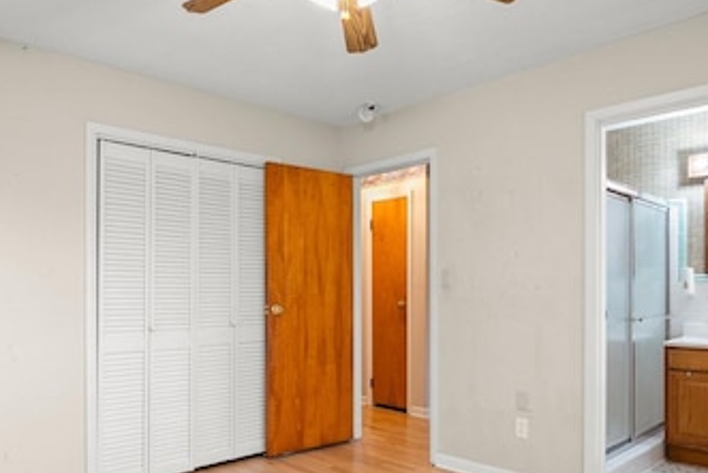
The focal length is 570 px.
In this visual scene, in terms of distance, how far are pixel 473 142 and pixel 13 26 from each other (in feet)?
8.65

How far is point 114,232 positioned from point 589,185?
8.88ft

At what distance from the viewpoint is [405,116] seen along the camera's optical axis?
4196 millimetres

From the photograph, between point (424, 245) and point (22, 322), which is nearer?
point (22, 322)

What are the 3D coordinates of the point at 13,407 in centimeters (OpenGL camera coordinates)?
(-178, -90, -283)

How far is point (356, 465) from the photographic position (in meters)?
3.76

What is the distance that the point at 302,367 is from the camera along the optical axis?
409 cm

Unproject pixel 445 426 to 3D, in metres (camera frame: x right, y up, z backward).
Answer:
(0.61, -1.28, -3.73)

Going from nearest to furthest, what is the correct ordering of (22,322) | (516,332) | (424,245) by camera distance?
(22,322) → (516,332) → (424,245)

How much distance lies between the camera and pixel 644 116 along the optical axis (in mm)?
3093

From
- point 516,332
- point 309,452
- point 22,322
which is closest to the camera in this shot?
point 22,322

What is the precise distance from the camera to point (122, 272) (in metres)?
3.33

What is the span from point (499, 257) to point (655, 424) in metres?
2.06

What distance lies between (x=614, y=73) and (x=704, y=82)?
0.44 meters

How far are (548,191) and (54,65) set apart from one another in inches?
112

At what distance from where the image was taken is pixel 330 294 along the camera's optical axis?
433cm

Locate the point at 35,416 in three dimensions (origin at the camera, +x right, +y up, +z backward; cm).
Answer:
(-171, -97, -289)

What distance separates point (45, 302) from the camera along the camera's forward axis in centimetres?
300

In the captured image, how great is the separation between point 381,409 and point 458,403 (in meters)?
2.09

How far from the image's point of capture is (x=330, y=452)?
4.07m

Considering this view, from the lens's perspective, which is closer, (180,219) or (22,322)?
(22,322)

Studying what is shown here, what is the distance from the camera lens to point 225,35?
2.97 metres

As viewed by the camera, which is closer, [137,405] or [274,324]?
[137,405]
